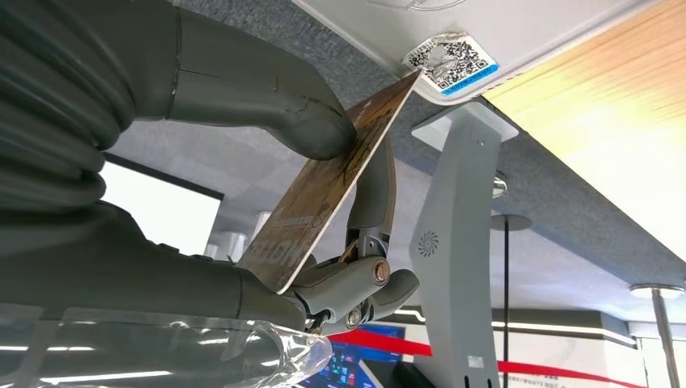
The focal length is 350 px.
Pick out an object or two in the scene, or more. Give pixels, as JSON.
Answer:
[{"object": "QR sticker", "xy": [453, 61]}, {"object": "brown printed ID card", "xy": [332, 186]}]

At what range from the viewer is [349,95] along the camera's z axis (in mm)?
1374

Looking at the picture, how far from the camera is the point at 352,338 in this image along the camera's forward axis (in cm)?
120.0
